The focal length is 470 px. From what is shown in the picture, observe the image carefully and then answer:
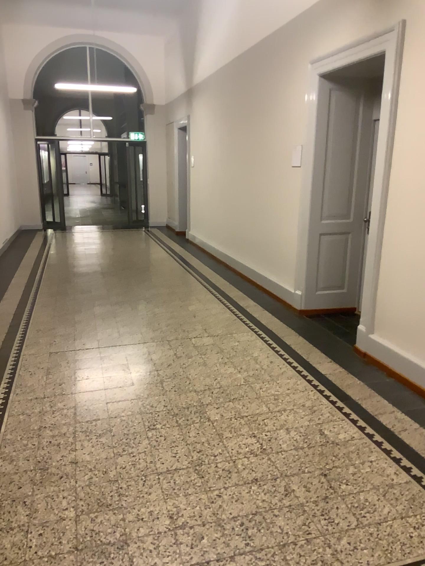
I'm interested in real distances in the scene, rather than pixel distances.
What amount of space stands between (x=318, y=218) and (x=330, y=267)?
0.54 meters

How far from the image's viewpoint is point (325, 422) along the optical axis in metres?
2.86

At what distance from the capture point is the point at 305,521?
205cm

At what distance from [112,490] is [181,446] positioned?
479 millimetres

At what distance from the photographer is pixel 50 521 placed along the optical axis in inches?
80.7

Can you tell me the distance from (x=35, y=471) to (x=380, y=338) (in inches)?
102

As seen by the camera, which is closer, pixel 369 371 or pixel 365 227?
pixel 369 371

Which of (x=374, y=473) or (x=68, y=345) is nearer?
(x=374, y=473)

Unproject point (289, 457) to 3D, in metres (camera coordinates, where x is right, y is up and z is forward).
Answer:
(0.42, -0.97, 2.50)

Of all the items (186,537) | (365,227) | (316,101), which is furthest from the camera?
(365,227)

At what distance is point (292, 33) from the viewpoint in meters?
4.87

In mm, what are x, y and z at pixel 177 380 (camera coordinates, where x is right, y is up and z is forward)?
(-251, -752, 3398)

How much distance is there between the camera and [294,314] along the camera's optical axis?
494 centimetres

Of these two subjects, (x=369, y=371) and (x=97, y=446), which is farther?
(x=369, y=371)

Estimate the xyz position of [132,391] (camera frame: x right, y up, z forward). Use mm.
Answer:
(-542, -789, 3221)

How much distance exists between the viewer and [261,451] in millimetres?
2559

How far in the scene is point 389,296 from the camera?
11.7 ft

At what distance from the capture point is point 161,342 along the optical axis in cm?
410

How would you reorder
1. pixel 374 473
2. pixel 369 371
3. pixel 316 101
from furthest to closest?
pixel 316 101
pixel 369 371
pixel 374 473

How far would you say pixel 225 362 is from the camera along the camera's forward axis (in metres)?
3.72

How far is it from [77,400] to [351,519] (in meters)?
1.84

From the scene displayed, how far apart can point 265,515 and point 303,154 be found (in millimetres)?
3488

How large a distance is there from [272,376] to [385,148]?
6.24ft
